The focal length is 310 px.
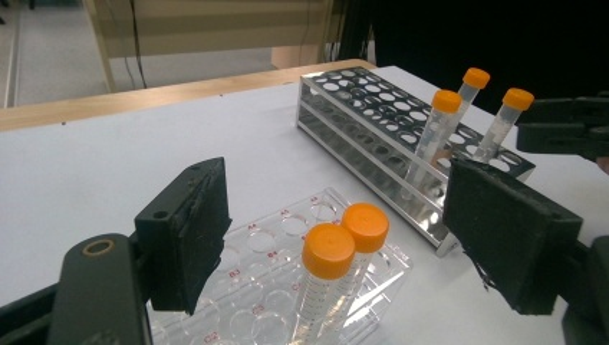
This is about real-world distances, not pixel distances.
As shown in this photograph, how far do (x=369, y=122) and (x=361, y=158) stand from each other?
0.048m

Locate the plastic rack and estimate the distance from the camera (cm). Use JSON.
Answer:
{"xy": [287, 243], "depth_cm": 18.7}

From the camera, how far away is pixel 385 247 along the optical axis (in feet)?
0.619

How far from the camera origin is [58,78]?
6.242 ft

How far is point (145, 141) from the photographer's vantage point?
0.359 m

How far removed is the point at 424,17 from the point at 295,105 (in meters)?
1.085

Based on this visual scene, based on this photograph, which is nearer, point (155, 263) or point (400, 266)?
point (155, 263)

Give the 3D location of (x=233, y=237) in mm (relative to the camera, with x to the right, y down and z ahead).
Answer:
(-42, 38, 184)

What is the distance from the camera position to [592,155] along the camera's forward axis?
0.739 ft

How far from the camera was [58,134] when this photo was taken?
34.8cm

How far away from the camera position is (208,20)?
1504 mm

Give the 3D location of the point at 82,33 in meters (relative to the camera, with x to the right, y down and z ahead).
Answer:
(-1.835, -1.147, 2.556)

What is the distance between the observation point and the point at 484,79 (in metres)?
0.286

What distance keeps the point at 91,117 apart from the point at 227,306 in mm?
392

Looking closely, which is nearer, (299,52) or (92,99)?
(92,99)

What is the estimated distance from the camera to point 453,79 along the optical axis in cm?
123.7

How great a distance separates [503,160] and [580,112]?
6.9cm

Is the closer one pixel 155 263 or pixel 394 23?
pixel 155 263
